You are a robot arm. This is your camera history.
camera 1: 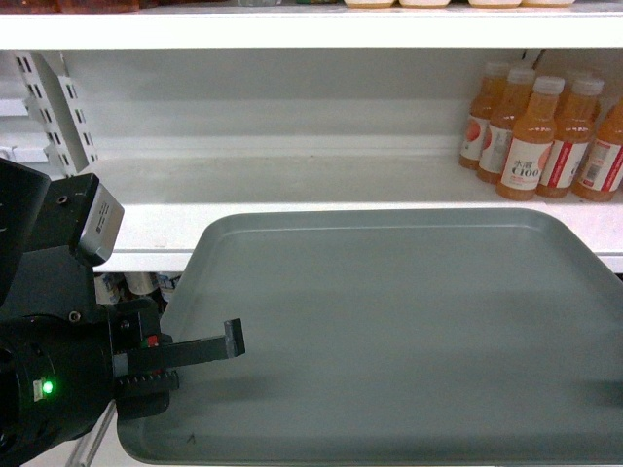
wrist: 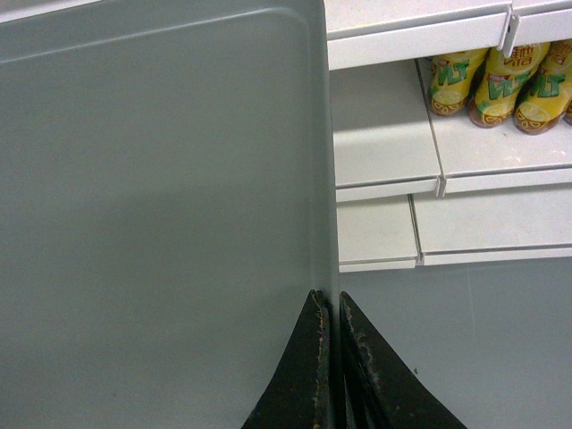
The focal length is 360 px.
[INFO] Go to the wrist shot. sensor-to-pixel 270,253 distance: 12 cm
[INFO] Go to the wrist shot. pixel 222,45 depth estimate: 16 cm
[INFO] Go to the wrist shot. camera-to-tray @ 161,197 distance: 13 cm
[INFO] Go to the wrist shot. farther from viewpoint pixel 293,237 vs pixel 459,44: pixel 459,44
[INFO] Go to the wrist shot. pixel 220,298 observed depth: 11 cm
